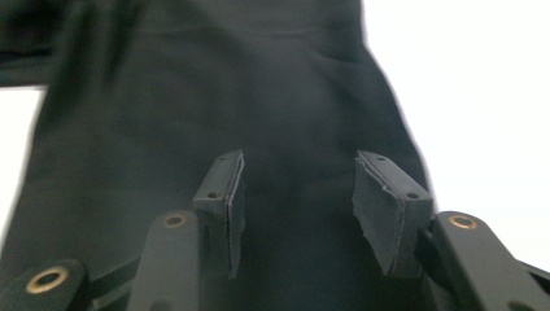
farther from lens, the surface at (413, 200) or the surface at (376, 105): the surface at (376, 105)
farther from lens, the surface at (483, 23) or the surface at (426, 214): the surface at (483, 23)
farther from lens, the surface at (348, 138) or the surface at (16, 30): the surface at (16, 30)
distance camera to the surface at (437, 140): 0.139 m
